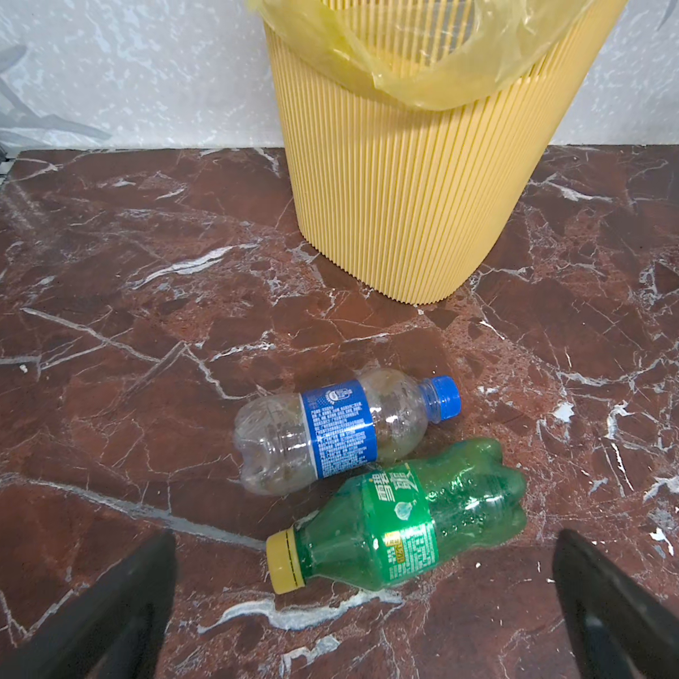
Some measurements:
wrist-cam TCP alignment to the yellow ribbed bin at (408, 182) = Right: 3.5 cm, up: 5.9 cm.
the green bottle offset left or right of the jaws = Right: 2.7 cm.
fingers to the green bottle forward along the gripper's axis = 8.9 cm.
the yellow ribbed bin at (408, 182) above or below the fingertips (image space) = Above.
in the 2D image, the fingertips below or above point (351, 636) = Above.
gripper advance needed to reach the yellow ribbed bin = 21.8 cm.
